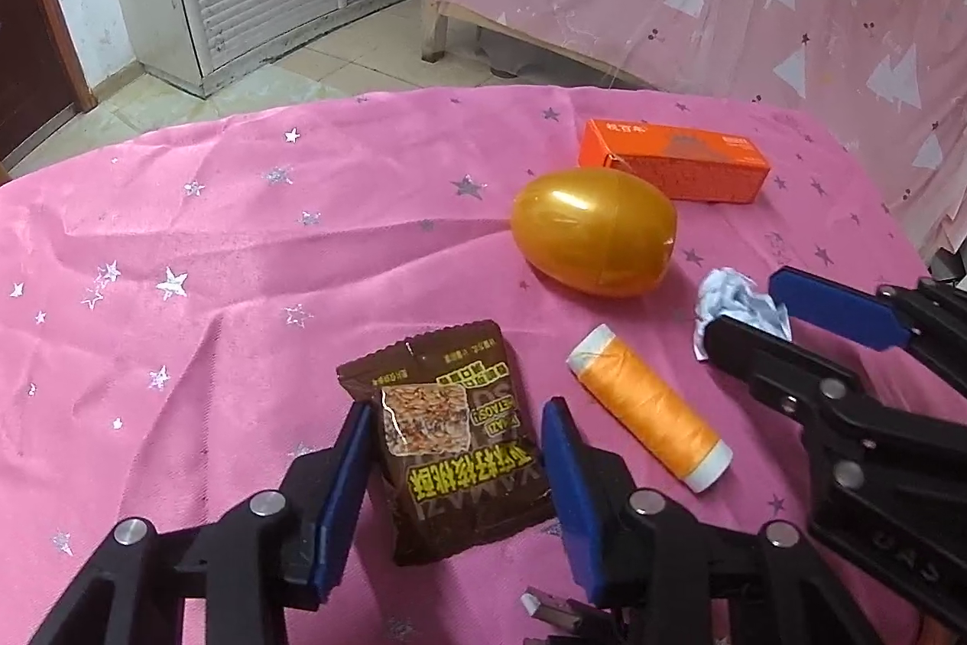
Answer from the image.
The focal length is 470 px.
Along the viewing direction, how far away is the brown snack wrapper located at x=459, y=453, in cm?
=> 11.1
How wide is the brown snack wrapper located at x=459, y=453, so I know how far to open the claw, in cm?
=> 3.8
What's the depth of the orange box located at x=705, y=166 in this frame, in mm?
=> 176
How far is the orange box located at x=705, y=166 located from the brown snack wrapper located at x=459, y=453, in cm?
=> 15.7
